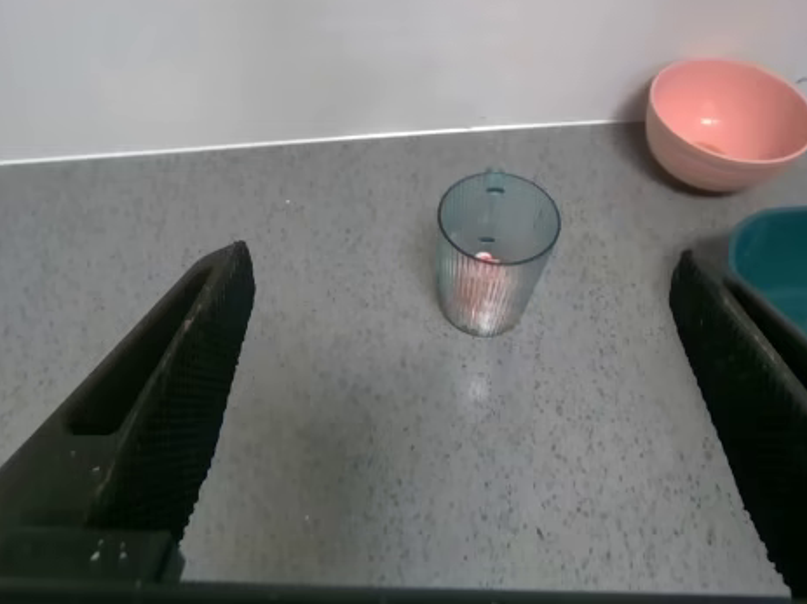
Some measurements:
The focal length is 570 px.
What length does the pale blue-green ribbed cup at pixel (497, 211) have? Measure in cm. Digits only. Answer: 12.1
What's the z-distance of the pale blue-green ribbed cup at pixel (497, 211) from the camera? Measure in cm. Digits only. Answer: 43.8
